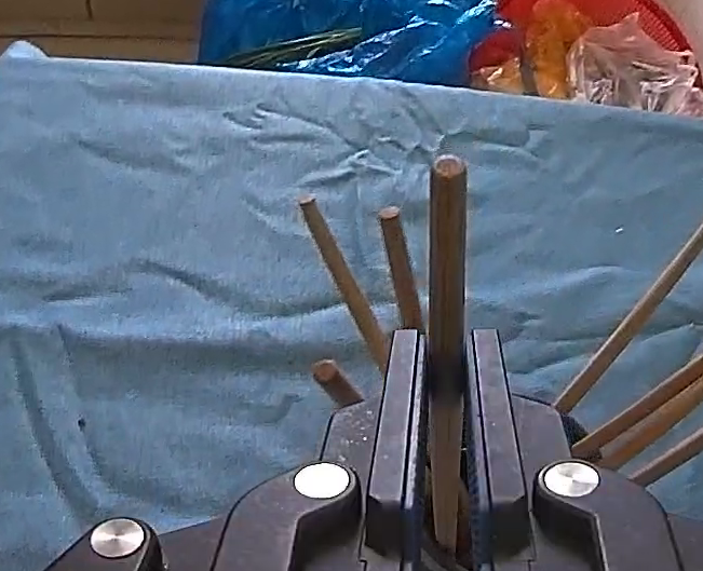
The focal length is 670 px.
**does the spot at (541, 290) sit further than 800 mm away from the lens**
Nope.

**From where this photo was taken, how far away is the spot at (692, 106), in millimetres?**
767 mm.

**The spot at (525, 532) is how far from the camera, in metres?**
0.077 m.

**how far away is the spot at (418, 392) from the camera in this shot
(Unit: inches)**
4.2 in.

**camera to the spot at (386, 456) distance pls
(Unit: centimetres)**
9.2 cm.

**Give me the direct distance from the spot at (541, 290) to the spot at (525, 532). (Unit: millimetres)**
353 mm.

